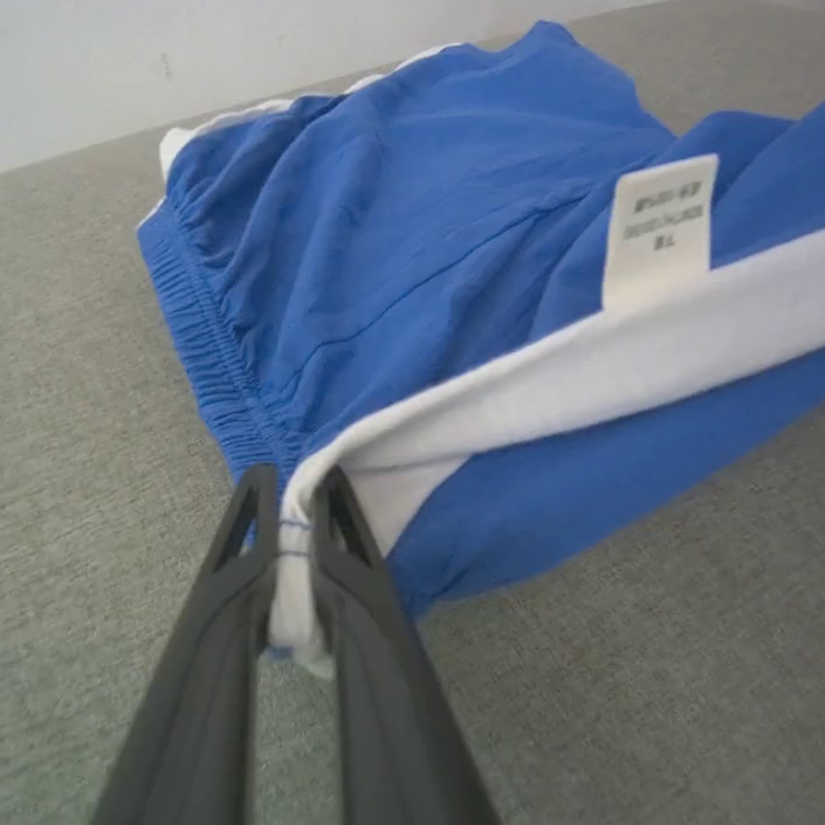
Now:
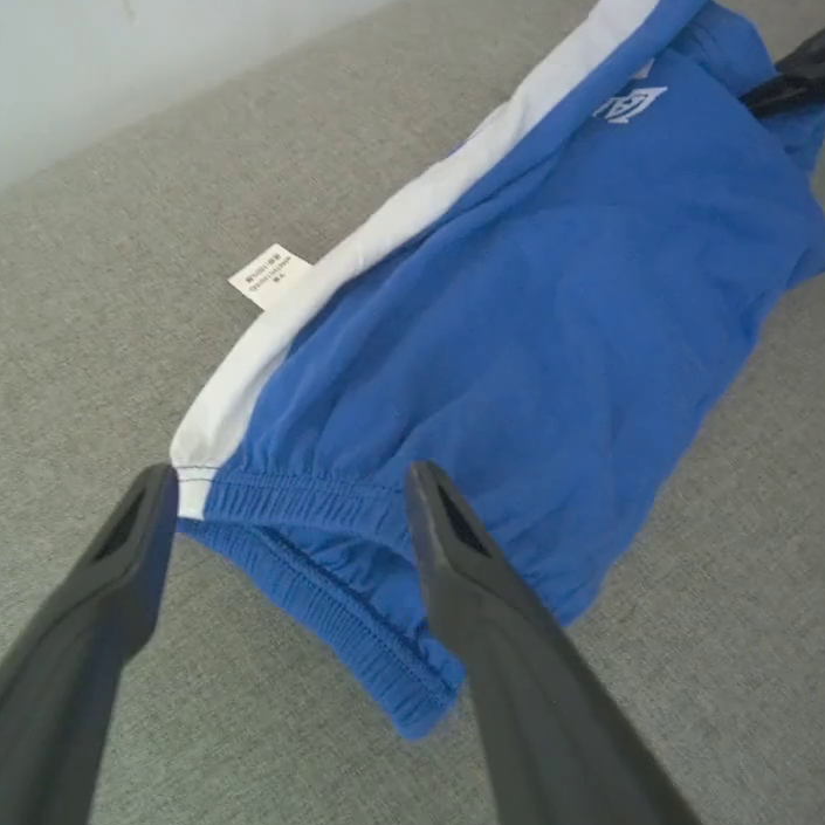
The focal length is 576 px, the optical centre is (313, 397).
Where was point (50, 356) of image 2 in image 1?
[49, 221]
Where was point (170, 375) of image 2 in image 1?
[133, 226]
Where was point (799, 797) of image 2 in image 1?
[679, 576]
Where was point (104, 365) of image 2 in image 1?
[86, 224]
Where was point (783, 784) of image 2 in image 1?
[657, 559]
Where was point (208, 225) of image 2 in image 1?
hidden
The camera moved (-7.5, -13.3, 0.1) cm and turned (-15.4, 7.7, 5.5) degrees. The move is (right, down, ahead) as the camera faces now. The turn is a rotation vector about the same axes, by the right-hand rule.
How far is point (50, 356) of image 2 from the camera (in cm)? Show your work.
Match in image 1: (49, 221)
Lens distortion: small
Corrected for the turn = (49, 221) rotated by (15.4, -7.7, -5.5) degrees = (-124, 45)
Disparity in y = 45 - 356 = -311 px
Pixels from centre = 45 - 397 = -352 px
Depth = (focal length × move down - pixels from centre × move ahead) / disparity = (576 × (-13.3) - (-352) × 0.1) / (-311) = (-7660.8 - (-35.2)) / (-311) = -7625.6 / (-311) = 24.5 cm
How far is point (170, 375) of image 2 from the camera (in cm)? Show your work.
Match in image 1: (133, 226)
Lens distortion: small
Corrected for the turn = (133, 226) rotated by (15.4, -7.7, -5.5) degrees = (-14, 48)
Disparity in y = 48 - 375 = -327 px
Pixels from centre = 48 - 397 = -349 px
Depth = (focal length × move down - pixels from centre × move ahead) / disparity = (576 × (-13.3) - (-349) × 0.1) / (-327) = (-7660.8 - (-34.9)) / (-327) = -7625.9 / (-327) = 23.3 cm
